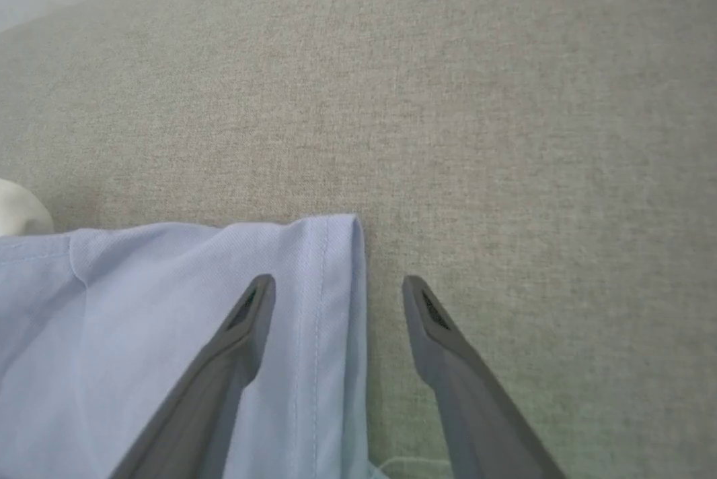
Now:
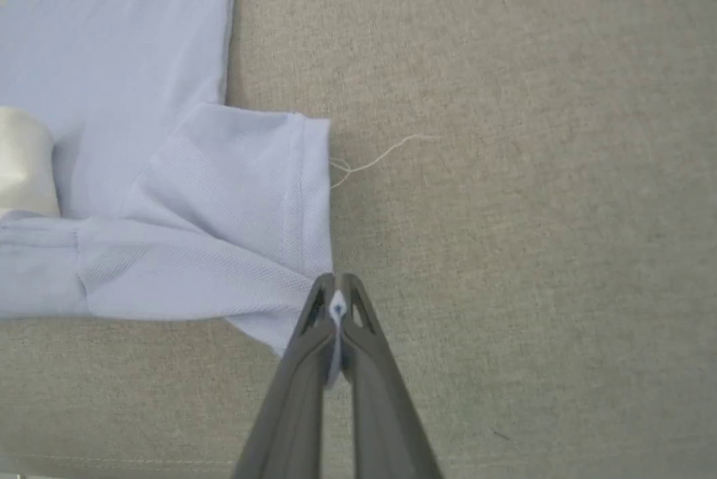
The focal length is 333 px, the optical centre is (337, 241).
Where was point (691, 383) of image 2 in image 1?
out of view
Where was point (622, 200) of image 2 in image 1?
out of view
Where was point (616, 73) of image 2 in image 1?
out of view
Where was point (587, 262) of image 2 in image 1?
out of view
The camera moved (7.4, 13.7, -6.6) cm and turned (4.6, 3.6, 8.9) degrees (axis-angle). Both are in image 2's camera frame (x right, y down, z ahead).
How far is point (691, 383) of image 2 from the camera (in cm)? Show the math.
In image 1: out of view, so can't triangulate
Estimated depth ≈ 12.6 cm
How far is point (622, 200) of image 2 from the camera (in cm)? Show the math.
In image 1: out of view, so can't triangulate
Estimated depth ≈ 13.7 cm
